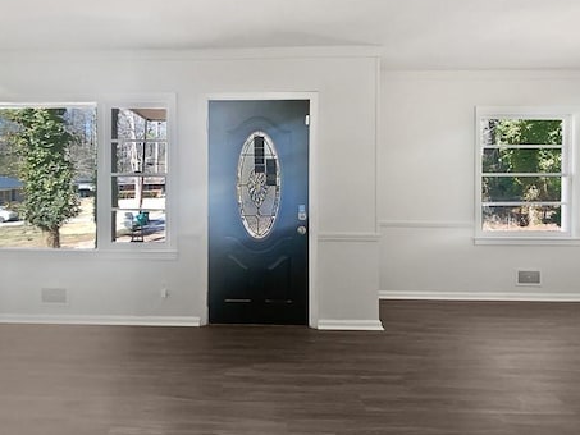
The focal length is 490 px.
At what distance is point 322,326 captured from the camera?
445 cm

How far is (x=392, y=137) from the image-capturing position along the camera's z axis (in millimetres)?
5512

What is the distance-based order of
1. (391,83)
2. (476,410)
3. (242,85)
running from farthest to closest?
(391,83), (242,85), (476,410)

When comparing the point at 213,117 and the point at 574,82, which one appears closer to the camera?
the point at 213,117

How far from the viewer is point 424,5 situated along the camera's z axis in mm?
3302

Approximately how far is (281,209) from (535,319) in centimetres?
268

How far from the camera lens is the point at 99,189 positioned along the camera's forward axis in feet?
14.9

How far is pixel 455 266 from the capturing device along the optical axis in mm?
5590

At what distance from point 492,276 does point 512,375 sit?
2.28 m

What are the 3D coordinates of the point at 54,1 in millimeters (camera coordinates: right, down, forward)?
(-1546, -1415, 3078)

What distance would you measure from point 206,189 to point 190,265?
0.72 meters

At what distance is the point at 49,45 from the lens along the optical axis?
4.14 m

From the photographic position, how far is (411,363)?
11.9ft

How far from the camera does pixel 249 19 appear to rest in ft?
11.5

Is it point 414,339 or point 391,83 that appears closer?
point 414,339

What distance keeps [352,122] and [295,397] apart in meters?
2.47

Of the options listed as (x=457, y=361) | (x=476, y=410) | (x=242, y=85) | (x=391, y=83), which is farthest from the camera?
(x=391, y=83)

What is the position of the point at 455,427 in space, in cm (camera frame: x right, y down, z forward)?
(89, 114, 272)

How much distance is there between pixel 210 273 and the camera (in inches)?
178

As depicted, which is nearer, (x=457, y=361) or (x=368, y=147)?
(x=457, y=361)

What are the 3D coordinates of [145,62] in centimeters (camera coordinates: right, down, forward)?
(-134, -144, 440)

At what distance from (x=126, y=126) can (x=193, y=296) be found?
1744mm

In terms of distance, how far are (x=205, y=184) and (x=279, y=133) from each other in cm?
84
